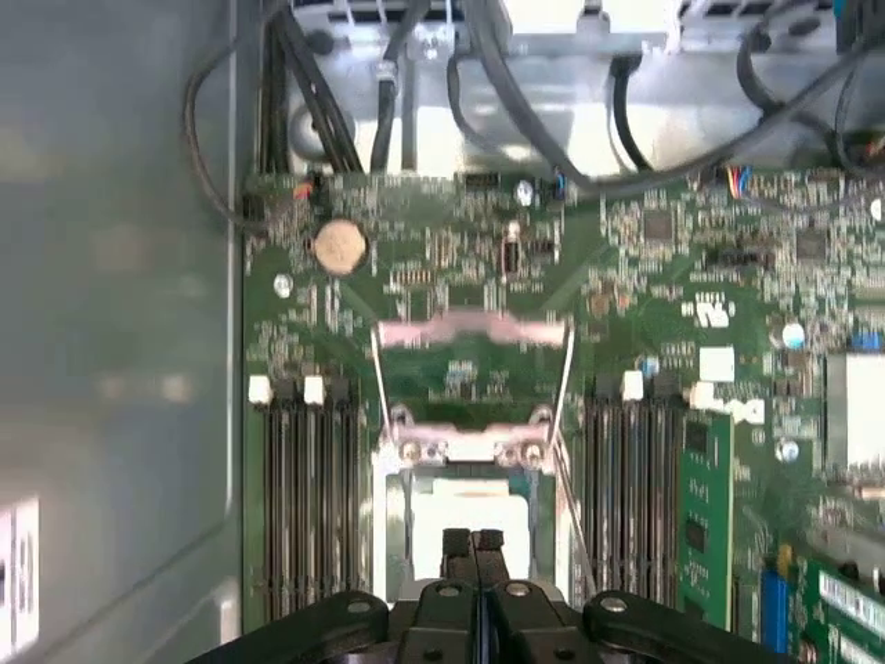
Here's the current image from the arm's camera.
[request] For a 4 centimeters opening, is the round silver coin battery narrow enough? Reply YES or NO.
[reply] YES
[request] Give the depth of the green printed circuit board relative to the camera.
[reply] 21.4 centimeters
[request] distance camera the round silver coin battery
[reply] 21.0 centimeters
